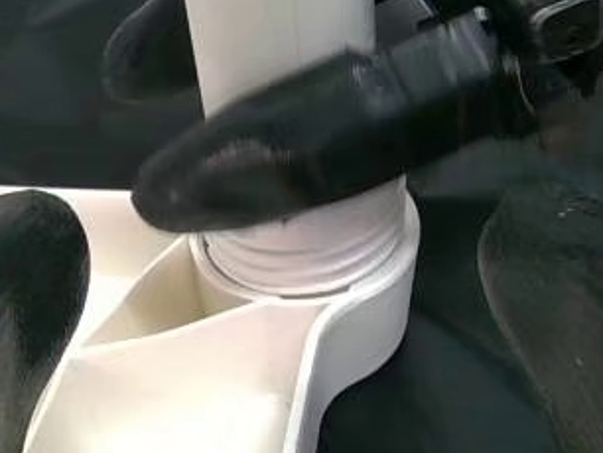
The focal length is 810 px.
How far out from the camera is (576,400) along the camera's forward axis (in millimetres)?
85

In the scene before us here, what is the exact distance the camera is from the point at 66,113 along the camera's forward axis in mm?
278

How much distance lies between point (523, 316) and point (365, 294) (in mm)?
80

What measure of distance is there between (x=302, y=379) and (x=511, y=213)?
84 millimetres

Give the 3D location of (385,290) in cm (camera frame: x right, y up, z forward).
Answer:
(1.7, -1.4, 17.6)

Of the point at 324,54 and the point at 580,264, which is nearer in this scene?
the point at 580,264

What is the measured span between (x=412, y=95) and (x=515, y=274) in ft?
0.19

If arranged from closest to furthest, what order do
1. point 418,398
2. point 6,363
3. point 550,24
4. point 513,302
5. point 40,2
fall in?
point 6,363 → point 513,302 → point 550,24 → point 418,398 → point 40,2

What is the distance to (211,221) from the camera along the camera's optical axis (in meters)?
0.16

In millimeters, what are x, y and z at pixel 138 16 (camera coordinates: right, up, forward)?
(-43, 55, 206)

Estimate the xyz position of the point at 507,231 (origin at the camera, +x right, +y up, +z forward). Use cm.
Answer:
(2.3, 0.0, 9.5)

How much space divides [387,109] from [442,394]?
0.246 ft

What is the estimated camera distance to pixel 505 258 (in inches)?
3.78

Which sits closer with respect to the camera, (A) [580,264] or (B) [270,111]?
(A) [580,264]

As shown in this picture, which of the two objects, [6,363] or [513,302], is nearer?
[6,363]

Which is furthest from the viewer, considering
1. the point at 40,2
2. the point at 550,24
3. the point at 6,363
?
the point at 40,2

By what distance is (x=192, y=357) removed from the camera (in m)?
0.17

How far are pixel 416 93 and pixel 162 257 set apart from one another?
3.01 inches

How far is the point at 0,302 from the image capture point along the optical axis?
7.1 cm

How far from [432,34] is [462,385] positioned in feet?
0.27

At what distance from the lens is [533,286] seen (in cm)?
9.0

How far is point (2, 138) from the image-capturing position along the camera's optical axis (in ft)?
0.88

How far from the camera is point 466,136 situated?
15.0 cm
